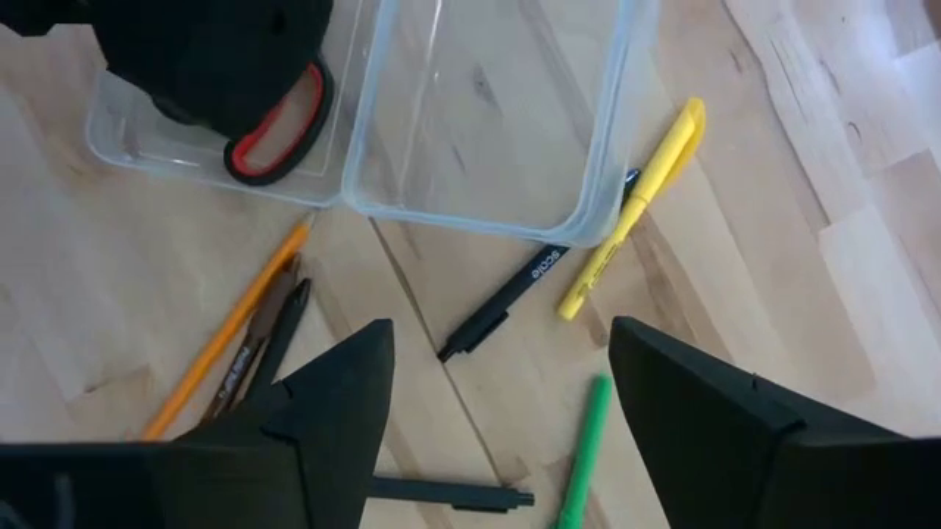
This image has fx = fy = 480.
Euclidean distance to the pens located at 506,300 from fingertips: 142 mm.
